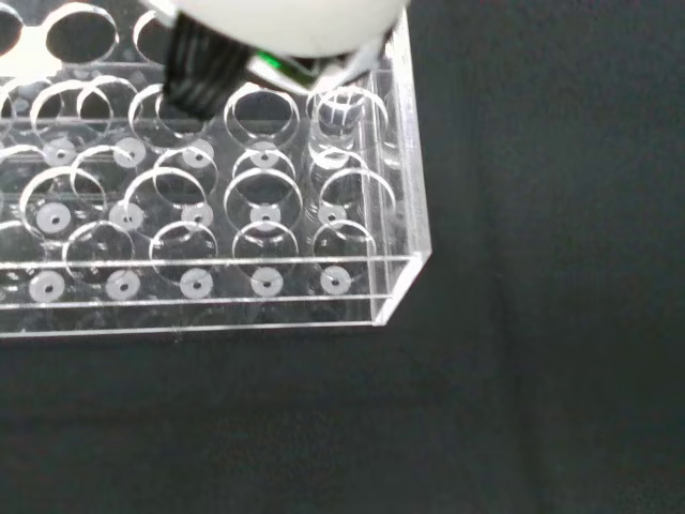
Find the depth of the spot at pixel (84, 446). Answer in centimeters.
About 20.7 centimeters
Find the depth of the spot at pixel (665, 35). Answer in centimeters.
About 28.9 centimeters
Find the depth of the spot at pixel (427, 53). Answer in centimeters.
About 27.1 centimeters
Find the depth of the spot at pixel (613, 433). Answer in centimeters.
About 22.8 centimeters
